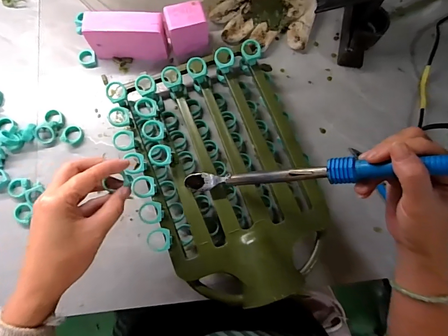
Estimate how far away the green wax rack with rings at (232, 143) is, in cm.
42.8
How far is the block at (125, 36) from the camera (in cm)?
46.9
